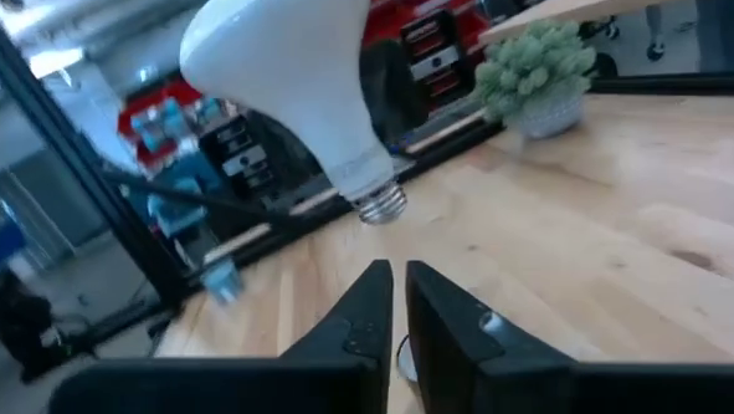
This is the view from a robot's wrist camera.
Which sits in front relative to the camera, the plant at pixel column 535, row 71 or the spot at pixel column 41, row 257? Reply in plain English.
The closer one is the plant at pixel column 535, row 71.

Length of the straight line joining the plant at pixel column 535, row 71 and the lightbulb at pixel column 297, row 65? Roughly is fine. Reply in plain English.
I'd say 40 centimeters.

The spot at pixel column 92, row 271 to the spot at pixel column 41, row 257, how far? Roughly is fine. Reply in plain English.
54 centimeters

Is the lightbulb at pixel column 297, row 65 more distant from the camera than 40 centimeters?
No.

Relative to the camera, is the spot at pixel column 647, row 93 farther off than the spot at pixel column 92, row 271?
No.

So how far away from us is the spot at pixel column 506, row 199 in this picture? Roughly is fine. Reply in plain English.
Somewhere near 45 centimeters.

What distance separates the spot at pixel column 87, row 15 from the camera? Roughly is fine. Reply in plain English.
It's roughly 383 centimeters from the lens.

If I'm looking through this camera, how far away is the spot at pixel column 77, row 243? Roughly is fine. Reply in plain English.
It's 407 centimeters away.

